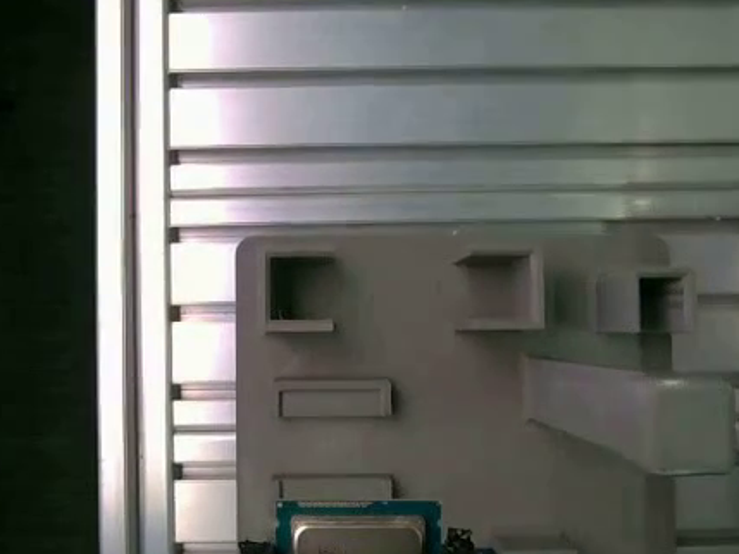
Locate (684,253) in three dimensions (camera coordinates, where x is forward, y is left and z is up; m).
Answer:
(0.362, -0.161, 0.012)

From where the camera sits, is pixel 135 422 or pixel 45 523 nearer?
pixel 135 422

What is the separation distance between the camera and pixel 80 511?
3.700 ft

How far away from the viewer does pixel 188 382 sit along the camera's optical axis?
0.341 metres

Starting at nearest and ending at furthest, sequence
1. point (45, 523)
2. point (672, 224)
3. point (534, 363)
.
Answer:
point (534, 363) < point (672, 224) < point (45, 523)

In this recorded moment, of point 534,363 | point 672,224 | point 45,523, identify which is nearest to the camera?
point 534,363

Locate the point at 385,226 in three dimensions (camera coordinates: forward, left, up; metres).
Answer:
(0.351, -0.007, 0.026)

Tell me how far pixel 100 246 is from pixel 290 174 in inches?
4.06

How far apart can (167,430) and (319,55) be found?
20.7 cm

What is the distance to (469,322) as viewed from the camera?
0.307 metres

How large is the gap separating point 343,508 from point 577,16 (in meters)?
0.306

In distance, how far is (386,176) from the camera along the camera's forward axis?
0.353 meters

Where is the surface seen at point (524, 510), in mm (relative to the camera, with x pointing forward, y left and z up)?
(339, -77, -116)

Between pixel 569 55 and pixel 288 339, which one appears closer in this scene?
pixel 288 339

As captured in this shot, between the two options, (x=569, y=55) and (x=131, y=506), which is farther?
(x=569, y=55)

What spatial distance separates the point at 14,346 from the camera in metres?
1.143

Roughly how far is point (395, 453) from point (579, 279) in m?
0.127

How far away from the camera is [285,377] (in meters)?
0.334

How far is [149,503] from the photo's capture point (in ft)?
1.089

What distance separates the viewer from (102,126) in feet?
1.120

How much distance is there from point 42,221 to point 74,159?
0.124 metres

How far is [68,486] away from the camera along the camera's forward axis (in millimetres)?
1130

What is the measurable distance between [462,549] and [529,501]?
0.208 m
